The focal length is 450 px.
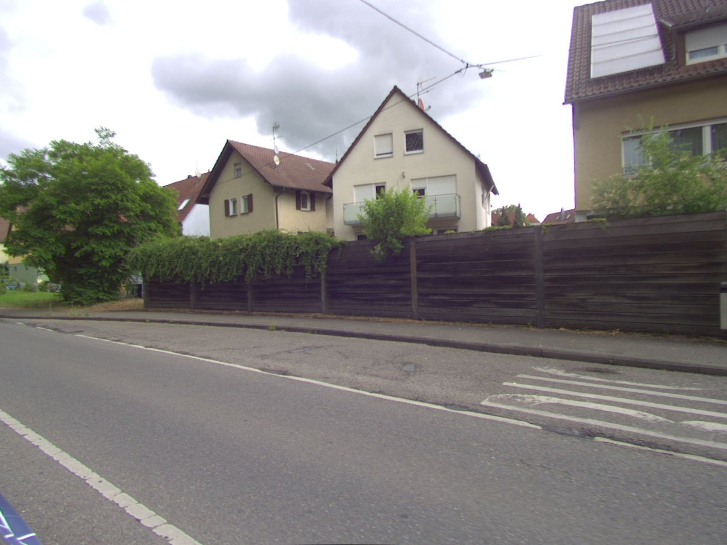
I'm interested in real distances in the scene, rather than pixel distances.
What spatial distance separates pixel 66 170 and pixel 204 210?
19722mm

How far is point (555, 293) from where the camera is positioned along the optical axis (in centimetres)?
916

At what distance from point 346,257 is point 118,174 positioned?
10572mm

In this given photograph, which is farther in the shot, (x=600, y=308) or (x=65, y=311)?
(x=65, y=311)

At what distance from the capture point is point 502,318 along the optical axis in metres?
9.86

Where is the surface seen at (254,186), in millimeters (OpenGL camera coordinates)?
(-7186, 5503, -29542)

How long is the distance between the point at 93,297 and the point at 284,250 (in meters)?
10.8

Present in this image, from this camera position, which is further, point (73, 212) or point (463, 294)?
point (73, 212)

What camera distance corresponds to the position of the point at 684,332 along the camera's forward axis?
785cm

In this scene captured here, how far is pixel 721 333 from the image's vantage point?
7.55 m

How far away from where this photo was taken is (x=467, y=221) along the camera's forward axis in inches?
942

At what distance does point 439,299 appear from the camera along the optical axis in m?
10.8

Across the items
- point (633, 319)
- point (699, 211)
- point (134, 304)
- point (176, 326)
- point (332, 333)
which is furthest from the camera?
point (134, 304)

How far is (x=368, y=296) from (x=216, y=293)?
6.30m

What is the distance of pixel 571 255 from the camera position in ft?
29.3

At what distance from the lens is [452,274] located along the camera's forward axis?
34.6ft

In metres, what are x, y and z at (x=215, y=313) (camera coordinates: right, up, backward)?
(-4.95, -1.34, -15.00)

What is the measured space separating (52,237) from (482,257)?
16811 mm

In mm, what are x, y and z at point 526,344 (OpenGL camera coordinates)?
(2710, -1165, -7644)

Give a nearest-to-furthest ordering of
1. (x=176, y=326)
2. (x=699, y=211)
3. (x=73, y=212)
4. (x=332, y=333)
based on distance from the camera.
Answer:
(x=699, y=211)
(x=332, y=333)
(x=176, y=326)
(x=73, y=212)

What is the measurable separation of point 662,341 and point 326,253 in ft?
26.2

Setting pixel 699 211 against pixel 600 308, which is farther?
pixel 600 308

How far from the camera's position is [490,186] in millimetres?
28695
